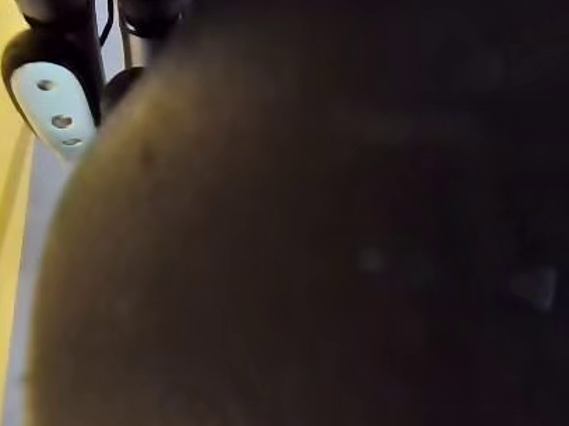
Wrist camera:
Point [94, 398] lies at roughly 0.063 meters from the camera.
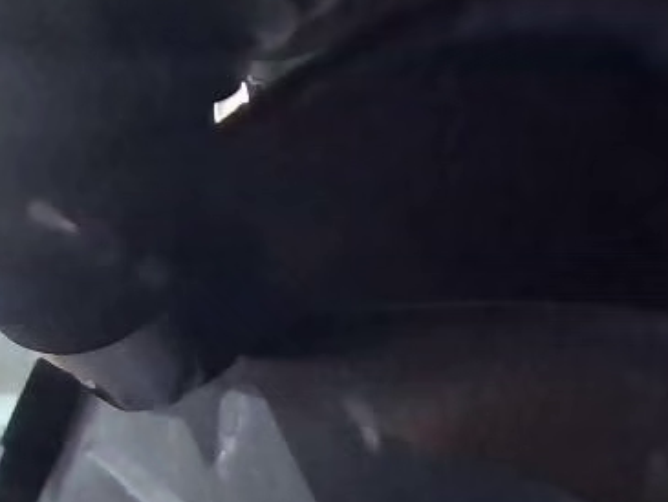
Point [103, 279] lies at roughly 0.071 meters from the camera.
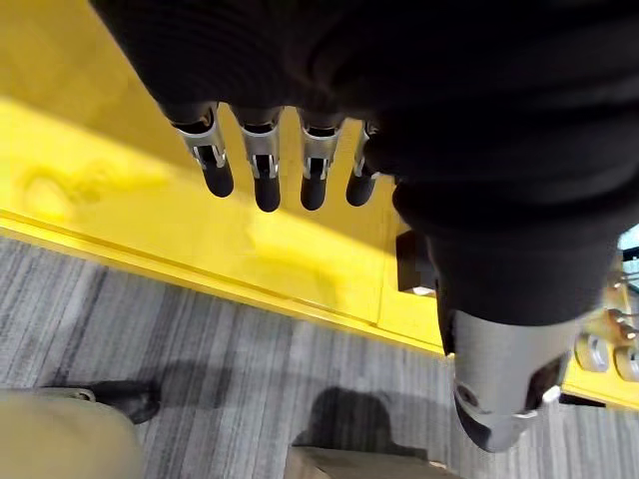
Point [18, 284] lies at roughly 0.448 meters from the camera.
